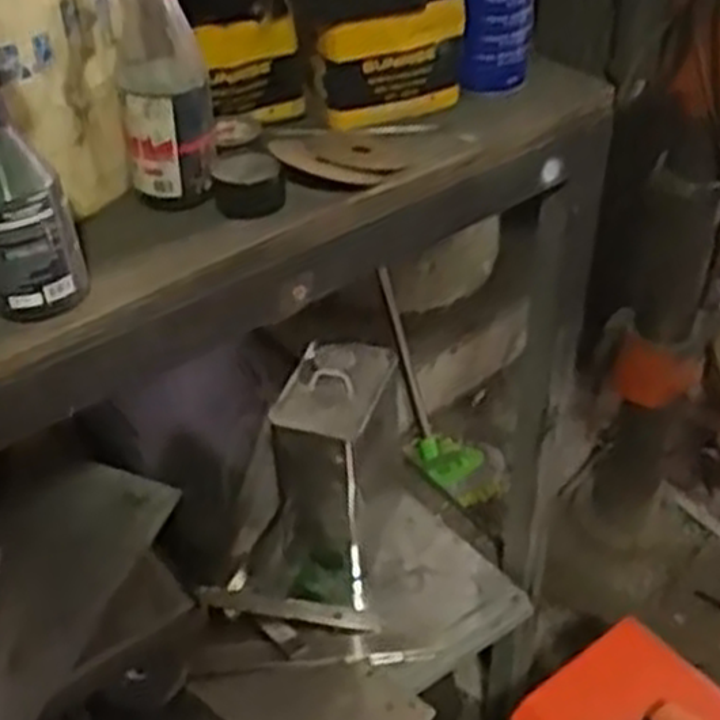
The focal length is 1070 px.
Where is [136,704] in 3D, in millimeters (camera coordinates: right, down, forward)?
(-239, 368, 1144)

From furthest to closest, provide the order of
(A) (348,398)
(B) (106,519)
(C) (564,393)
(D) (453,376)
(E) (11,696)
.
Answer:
(D) (453,376) > (A) (348,398) > (C) (564,393) > (B) (106,519) > (E) (11,696)

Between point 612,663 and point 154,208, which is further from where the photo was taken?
point 612,663

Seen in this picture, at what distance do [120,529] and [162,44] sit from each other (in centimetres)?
46.0

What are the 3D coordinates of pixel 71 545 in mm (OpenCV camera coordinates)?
(-261, 168, 965)

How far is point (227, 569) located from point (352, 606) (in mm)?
187

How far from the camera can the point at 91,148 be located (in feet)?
2.398

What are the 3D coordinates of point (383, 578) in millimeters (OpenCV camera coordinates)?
(29, 270, 1333)

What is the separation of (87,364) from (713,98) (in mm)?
819

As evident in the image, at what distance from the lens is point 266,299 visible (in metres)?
0.761

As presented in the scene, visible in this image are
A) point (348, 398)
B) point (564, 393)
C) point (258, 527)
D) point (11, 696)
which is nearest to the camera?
point (11, 696)

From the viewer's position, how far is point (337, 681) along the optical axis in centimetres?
118.6

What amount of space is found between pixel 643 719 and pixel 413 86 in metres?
0.749

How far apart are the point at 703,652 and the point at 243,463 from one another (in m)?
0.727

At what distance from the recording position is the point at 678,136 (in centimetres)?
128.3

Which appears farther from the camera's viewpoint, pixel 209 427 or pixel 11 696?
pixel 209 427

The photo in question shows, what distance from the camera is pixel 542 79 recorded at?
869 mm

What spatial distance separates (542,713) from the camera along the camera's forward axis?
124.2cm

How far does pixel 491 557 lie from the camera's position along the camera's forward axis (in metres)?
1.387

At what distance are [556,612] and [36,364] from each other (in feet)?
4.119

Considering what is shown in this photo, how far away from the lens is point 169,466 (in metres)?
1.235

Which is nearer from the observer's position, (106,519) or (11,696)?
(11,696)

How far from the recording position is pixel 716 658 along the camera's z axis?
5.118 feet
